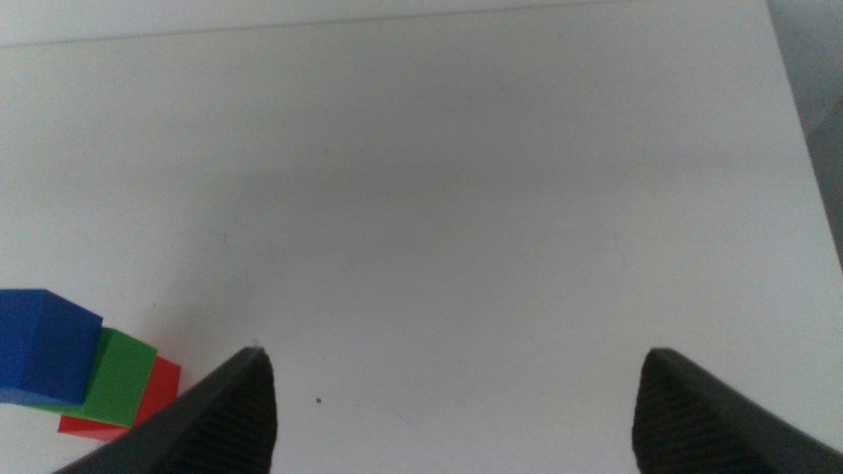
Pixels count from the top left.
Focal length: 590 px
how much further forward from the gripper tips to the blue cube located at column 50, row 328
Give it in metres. About 0.182m
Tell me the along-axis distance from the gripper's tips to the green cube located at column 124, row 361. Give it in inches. About 8.6in
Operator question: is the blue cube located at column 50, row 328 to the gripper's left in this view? Yes
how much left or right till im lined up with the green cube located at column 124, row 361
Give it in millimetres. 190mm to the left
